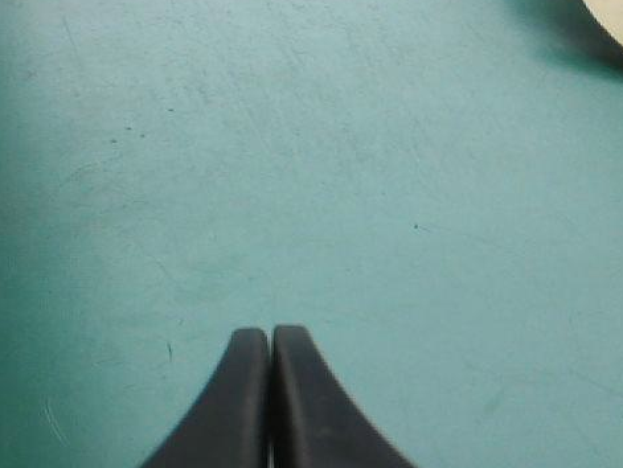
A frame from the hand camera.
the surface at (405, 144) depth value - 398 mm
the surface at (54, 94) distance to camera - 387 mm
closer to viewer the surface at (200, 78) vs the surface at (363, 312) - the surface at (363, 312)
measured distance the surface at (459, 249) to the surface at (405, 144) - 80 mm
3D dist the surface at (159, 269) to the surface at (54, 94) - 147 mm
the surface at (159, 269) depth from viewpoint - 319 mm
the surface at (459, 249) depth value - 352 mm
